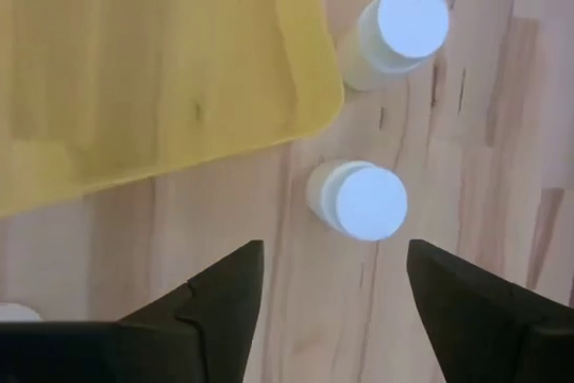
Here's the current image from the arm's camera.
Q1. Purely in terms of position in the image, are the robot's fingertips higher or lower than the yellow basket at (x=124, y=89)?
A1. lower

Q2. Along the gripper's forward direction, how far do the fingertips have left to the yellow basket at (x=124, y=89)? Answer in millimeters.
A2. 113 mm

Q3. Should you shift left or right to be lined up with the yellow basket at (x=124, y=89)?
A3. left

